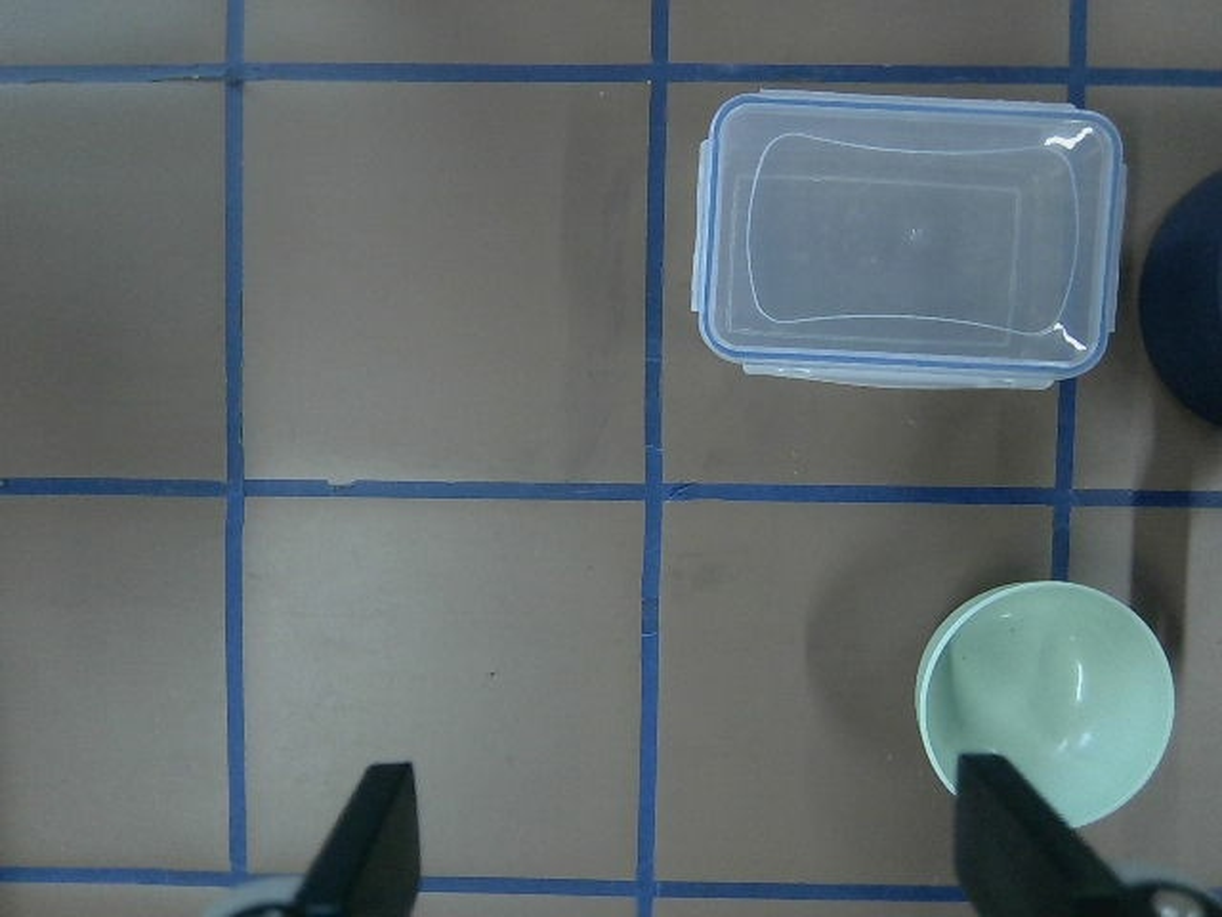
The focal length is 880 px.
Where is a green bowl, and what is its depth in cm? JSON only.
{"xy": [1045, 677], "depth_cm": 51.5}
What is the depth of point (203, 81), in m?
0.507
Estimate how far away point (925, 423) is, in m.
0.512
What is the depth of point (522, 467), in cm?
51.7
